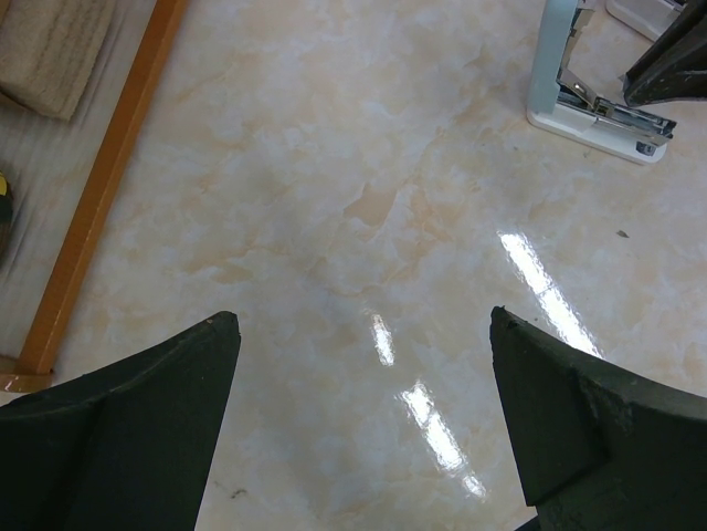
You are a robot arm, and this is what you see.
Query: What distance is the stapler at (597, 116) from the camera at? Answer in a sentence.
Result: The stapler at (597, 116) appears at a camera distance of 30.3 cm.
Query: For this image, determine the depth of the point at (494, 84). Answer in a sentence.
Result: The z-distance from the camera to the point at (494, 84) is 33.6 cm.
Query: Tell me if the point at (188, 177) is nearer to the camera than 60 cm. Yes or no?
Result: Yes.
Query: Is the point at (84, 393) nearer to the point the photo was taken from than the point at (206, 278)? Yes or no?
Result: Yes.
